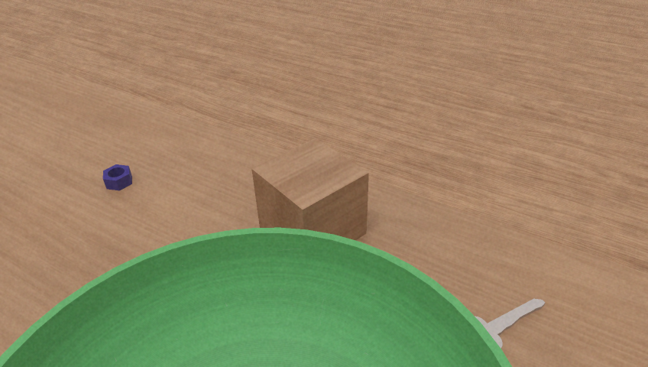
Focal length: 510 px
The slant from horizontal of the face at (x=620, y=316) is 0°.
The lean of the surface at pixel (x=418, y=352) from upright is 38°.
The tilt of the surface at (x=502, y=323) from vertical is 90°.
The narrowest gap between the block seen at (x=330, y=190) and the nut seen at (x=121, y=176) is 4 inches.
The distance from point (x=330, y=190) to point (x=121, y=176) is 6 inches.
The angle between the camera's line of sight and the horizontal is 39°.
